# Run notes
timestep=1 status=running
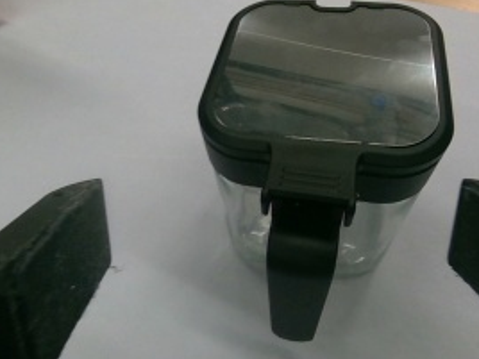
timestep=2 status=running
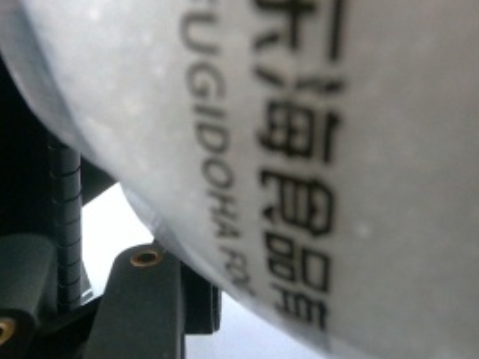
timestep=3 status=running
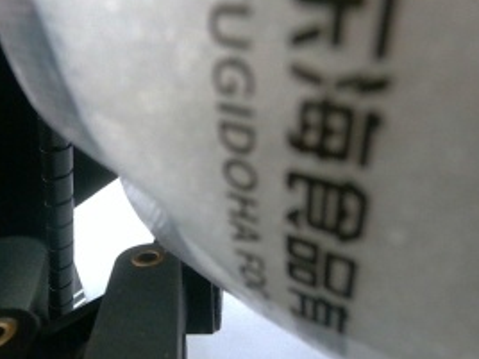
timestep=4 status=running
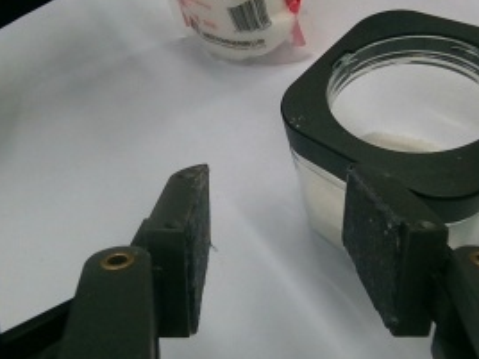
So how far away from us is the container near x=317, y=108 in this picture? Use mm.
Relative to the camera, the container near x=317, y=108 sits at a depth of 131mm.
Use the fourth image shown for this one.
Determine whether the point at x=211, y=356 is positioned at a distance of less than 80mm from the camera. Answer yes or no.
no
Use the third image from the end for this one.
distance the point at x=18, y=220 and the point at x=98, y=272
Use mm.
The Euclidean distance from the point at x=18, y=220 to the point at x=98, y=272 measures 92mm.
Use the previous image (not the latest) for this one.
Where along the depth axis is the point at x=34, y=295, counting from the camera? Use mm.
Along the camera's viewing axis, the point at x=34, y=295 is 192mm out.
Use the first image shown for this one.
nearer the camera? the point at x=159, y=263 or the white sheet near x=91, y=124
Of the point at x=159, y=263 and the white sheet near x=91, y=124, the shallower in depth is the point at x=159, y=263.
